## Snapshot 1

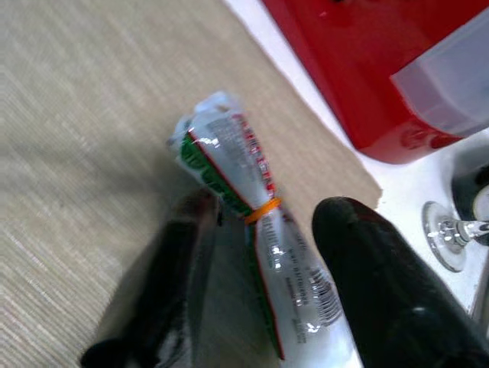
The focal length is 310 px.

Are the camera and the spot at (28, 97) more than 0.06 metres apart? yes
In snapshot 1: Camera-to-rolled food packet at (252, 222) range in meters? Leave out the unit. 0.128
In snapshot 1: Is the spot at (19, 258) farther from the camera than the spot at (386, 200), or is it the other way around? spot at (386, 200)
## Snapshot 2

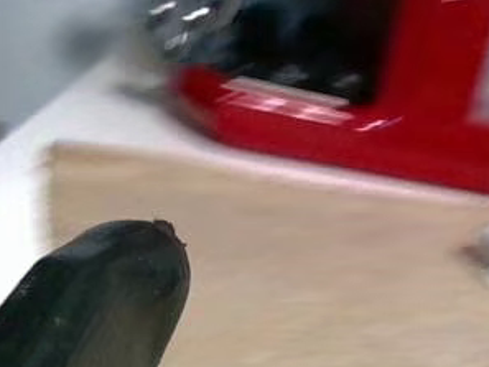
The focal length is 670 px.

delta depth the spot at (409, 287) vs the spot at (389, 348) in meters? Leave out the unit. 0.053
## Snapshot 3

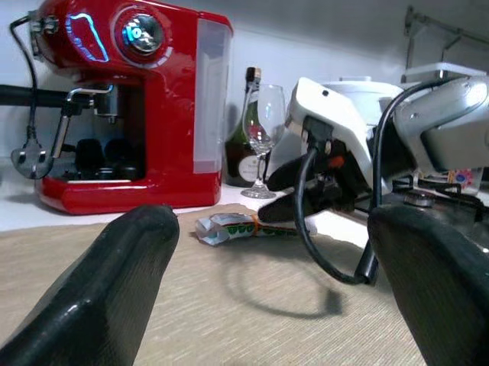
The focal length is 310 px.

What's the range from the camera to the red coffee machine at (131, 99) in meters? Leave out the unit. 0.461
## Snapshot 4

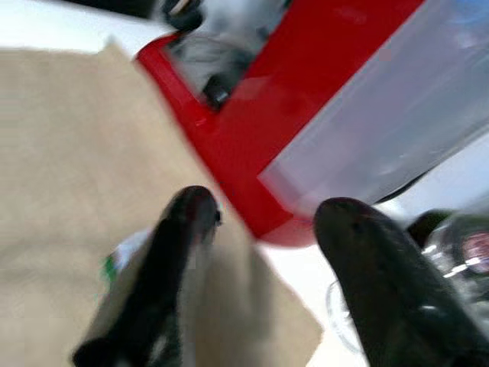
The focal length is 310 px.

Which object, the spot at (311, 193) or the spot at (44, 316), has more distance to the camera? spot at (311, 193)
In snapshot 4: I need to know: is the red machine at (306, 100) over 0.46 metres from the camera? no
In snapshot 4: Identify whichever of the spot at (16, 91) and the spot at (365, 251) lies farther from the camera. spot at (16, 91)
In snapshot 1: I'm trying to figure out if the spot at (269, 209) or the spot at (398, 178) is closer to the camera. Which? spot at (269, 209)
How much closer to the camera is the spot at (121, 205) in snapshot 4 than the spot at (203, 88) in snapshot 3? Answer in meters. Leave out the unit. 0.219
